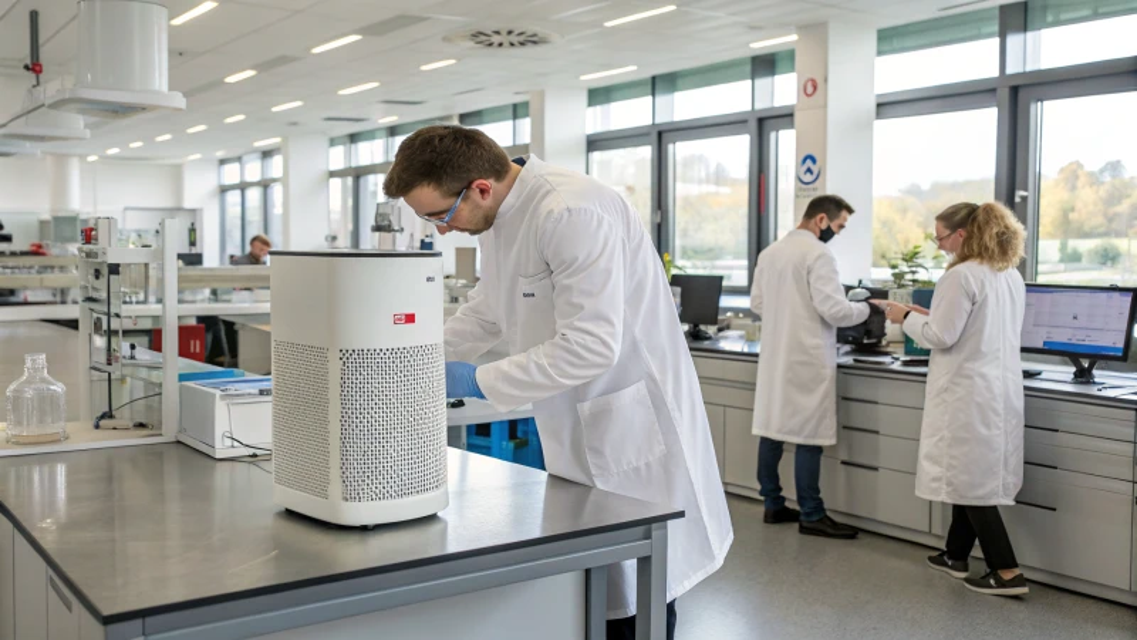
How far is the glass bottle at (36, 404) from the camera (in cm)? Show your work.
Endpoints: (36, 353), (36, 444)
Physical span ~ 21.9 cm
Apparent span = 444 - 353 = 91 px
Focal length ~ 1020 px
Depth = focal length * physical span / apparent span = 1020 * 21.9 / 91 = 245.5 cm
